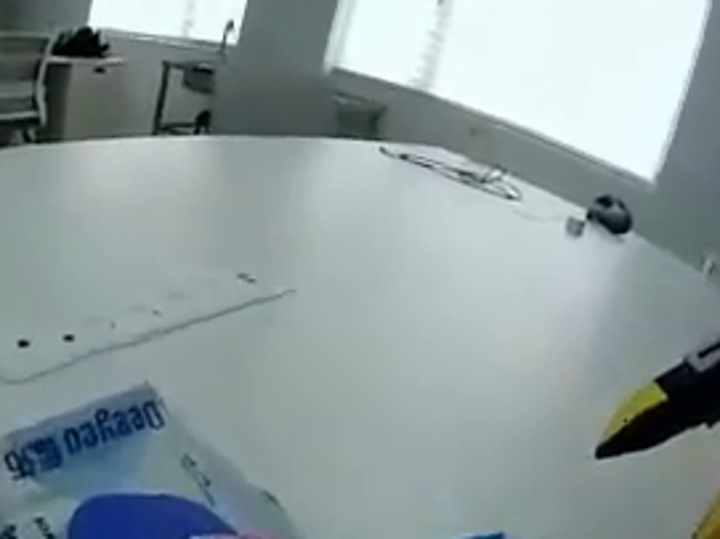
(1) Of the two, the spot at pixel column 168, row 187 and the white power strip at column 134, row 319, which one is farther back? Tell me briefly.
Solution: Probably the spot at pixel column 168, row 187.
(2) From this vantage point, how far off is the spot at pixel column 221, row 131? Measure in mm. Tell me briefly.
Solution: It's roughly 1597 mm from the lens.
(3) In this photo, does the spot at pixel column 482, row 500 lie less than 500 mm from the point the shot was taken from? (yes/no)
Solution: yes
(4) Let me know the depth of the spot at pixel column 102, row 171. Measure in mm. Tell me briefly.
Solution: The spot at pixel column 102, row 171 sits about 744 mm away.
